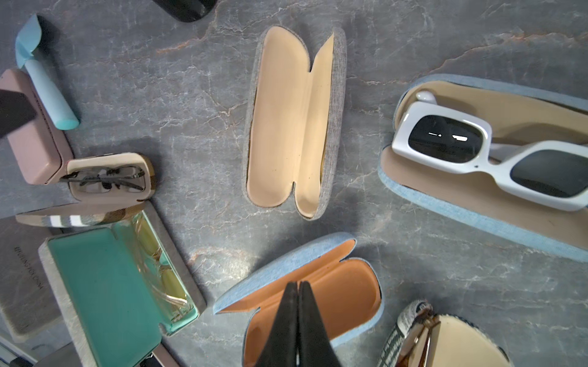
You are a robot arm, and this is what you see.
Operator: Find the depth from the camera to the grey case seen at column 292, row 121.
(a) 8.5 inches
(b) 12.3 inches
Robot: (a) 8.5 inches
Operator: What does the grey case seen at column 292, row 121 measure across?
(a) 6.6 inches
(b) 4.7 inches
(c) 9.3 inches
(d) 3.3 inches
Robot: (d) 3.3 inches
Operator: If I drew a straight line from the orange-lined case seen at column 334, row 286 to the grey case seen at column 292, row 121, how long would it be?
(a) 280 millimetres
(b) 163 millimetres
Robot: (b) 163 millimetres
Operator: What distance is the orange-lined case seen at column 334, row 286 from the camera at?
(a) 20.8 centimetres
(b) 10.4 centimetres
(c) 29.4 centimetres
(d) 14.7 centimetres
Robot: (a) 20.8 centimetres
